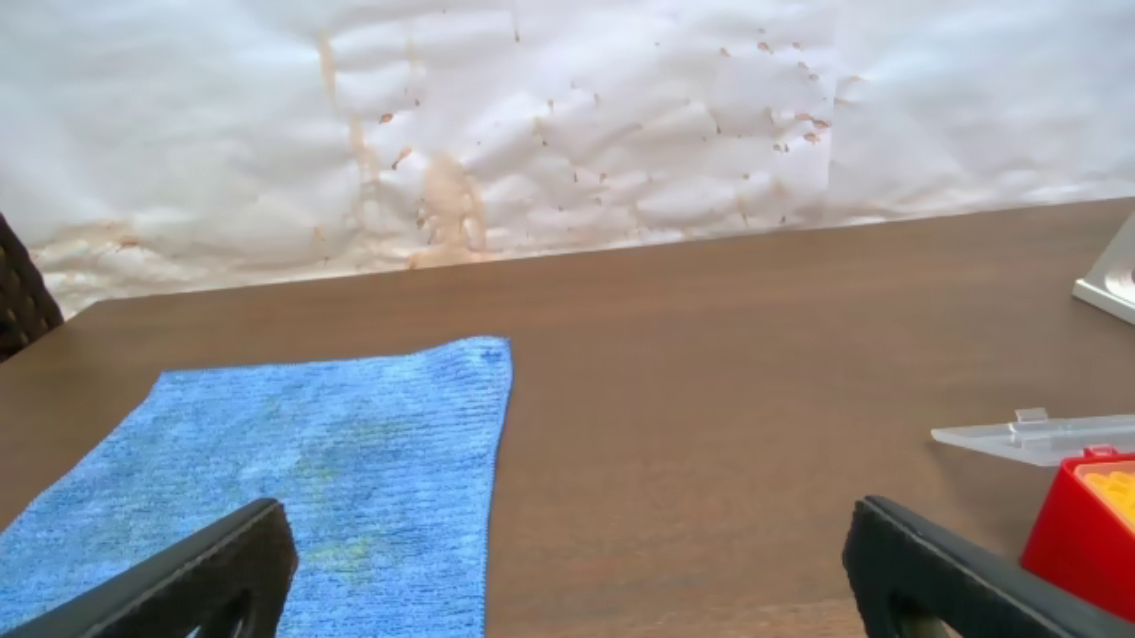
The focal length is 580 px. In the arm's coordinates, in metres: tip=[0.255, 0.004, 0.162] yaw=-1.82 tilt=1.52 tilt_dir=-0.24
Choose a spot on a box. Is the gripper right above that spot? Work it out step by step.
Box: at (1086, 523)
Where the gripper would land: below the image
Error right in the image ≈ 0.185 m
Error up in the image ≈ 0.097 m
Image right, in the arm's axes = (cos(yaw), sin(yaw)) = (cos(-1.82), sin(-1.82)) = (-0.247, -0.969)
Image up, in the arm's axes = (-sin(yaw), cos(yaw)) = (0.969, -0.247)
Move = error right × image right + error up × image up = 0.185 × (-0.247, -0.969) + 0.097 × (0.969, -0.247) = (0.048, -0.203) m
New position = tip + move = (0.255, 0.004) + (0.048, -0.203) = (0.303, -0.199) m
Distance to move = √(0.048² + (-0.203)²) = 0.209 m
Lined up (within 0.02 m)? 0.209 ≥ 0.02, so no
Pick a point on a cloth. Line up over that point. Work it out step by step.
Cloth: at (302, 477)
Where the gripper would land: below the image
Error right in the image ≈ -0.183 m
Error up in the image ≈ 0.181 m
Image right, in the arm's axes = (cos(yaw), sin(yaw)) = (cos(-1.82), sin(-1.82)) = (-0.247, -0.969)
Image up, in the arm's axes = (-sin(yaw), cos(yaw)) = (0.969, -0.247)
Move = error right × image right + error up × image up = -0.183 × (-0.247, -0.969) + 0.181 × (0.969, -0.247) = (0.221, 0.133) m
New position = tip + move = (0.255, 0.004) + (0.221, 0.133) = (0.476, 0.137) m
Distance to move = √(0.221² + 0.133²) = 0.258 m
Lined up before moving (within 0.02 m)? 0.258 ≥ 0.02, so no
